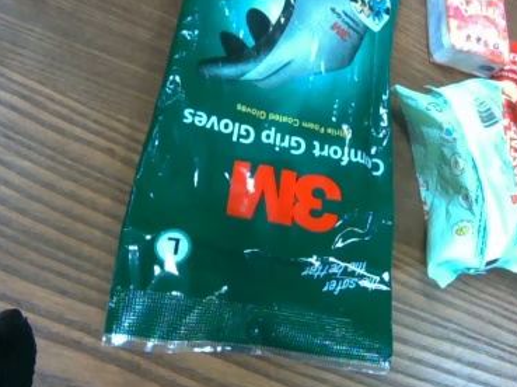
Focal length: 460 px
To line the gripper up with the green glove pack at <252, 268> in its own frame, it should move 17 mm left and 63 mm down.
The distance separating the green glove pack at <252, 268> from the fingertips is 123 mm.
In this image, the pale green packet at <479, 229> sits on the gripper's right.
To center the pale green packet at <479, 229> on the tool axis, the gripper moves 103 mm right and 62 mm down.
